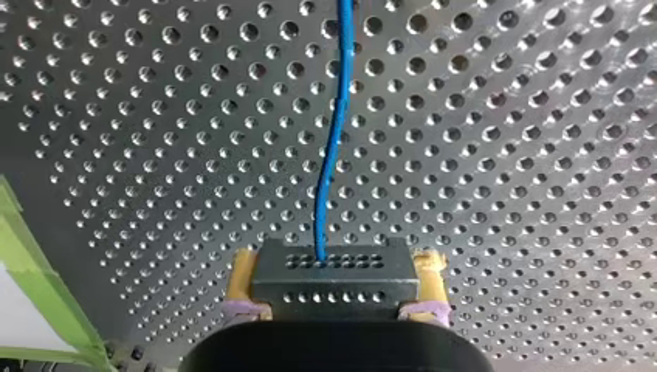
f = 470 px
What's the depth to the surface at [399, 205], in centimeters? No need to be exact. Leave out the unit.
29
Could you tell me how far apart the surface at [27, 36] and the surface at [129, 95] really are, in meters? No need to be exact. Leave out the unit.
0.06
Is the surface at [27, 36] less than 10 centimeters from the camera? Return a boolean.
false
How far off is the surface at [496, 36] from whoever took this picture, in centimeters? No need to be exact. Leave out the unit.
22
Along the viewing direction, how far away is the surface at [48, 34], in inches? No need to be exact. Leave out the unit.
9
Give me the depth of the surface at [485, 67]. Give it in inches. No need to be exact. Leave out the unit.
9
